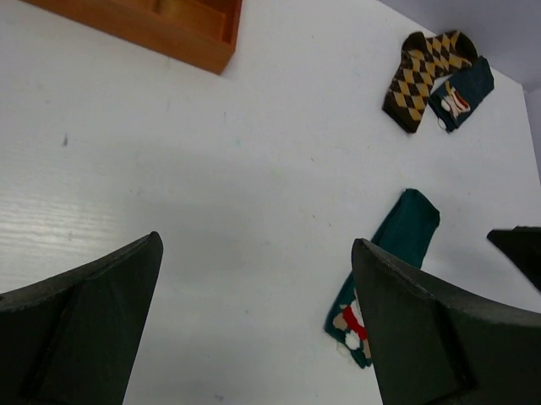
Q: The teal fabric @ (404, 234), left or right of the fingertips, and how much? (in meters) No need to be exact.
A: right by 0.20
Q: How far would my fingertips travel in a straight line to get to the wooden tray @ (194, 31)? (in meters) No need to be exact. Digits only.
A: 0.28
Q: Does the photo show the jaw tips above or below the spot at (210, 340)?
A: above
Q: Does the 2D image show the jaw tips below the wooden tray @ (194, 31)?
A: yes
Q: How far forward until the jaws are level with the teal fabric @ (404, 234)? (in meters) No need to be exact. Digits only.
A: 0.19
